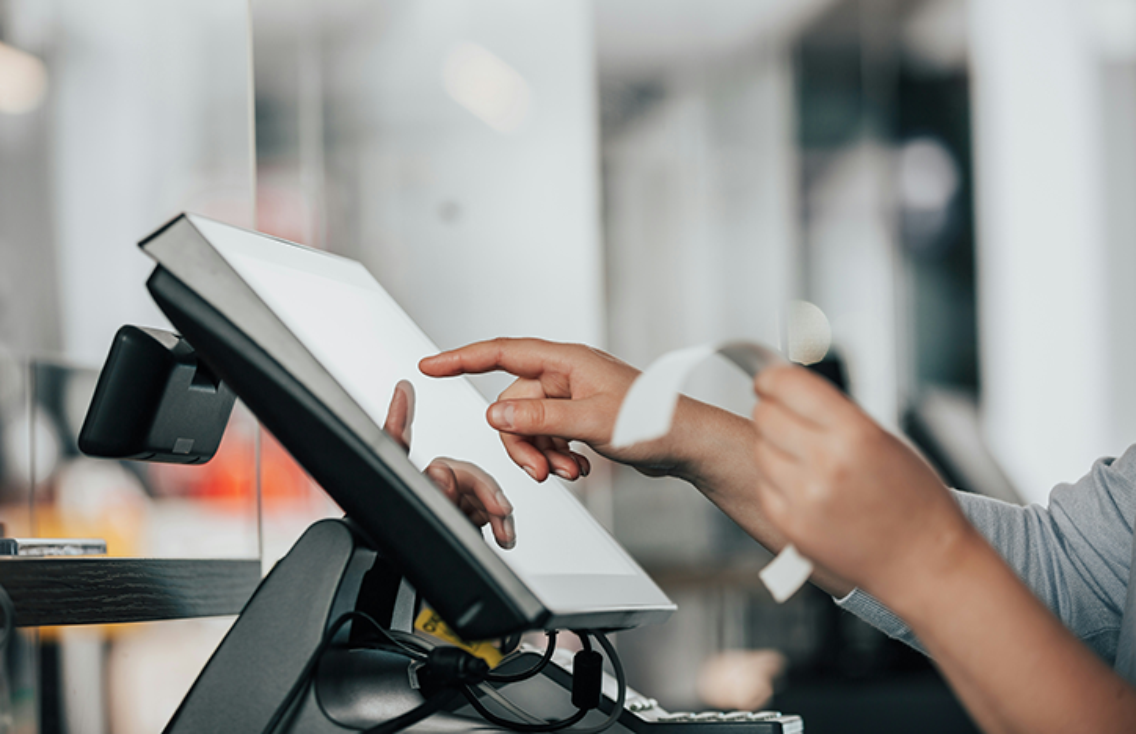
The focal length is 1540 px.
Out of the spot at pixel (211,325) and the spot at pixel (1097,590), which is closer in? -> the spot at pixel (211,325)
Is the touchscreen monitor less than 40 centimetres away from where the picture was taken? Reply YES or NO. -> NO
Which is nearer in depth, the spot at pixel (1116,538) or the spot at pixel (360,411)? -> the spot at pixel (360,411)
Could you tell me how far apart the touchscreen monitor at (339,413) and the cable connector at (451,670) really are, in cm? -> 15.1 centimetres
